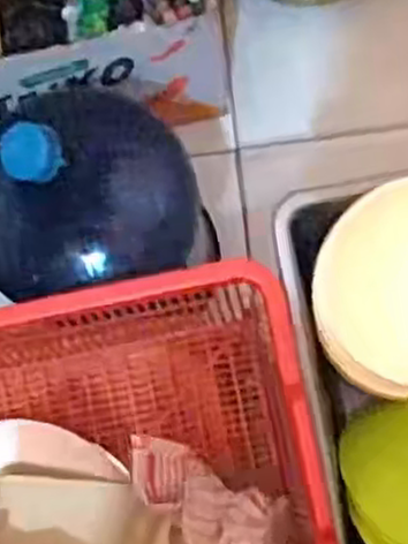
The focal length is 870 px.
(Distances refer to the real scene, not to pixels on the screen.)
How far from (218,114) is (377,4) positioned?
296 millimetres

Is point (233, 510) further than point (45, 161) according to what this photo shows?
No

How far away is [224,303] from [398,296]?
176 mm

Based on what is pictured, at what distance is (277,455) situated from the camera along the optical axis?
0.71 meters

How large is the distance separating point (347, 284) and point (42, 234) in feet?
1.73

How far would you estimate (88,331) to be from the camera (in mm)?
758

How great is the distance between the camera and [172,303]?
2.465 ft

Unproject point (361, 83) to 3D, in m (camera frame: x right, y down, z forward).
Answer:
(0.245, -0.289, 1.394)

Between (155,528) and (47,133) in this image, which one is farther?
(47,133)

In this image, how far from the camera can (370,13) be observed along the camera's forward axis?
4.467ft

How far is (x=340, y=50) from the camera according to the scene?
1.39m

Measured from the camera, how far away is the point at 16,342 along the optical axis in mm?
767

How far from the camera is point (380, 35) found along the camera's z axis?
4.481 ft

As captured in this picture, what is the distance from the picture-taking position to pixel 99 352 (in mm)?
750

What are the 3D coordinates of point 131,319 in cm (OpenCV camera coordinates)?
(-6.2, 4.2, 75.6)

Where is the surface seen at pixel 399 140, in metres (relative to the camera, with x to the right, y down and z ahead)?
(0.297, -0.197, 1.347)

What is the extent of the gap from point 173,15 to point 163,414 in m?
0.83

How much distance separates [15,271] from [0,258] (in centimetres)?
2.2

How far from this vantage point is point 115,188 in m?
1.03

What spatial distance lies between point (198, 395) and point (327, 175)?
0.68 metres
